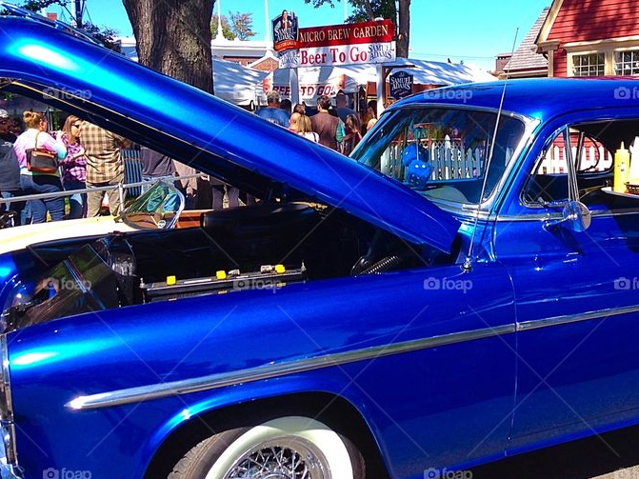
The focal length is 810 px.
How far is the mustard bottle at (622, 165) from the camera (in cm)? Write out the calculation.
Opposite edges: (622, 143), (620, 193)
Real size ≈ 23.0 cm
Size in the image = √((622 − 620)² + (193 − 143)²) = 50 px
Distance from the camera = focal length × real size / size in the image = 810 × 23.0 / 50 = 372.6 cm
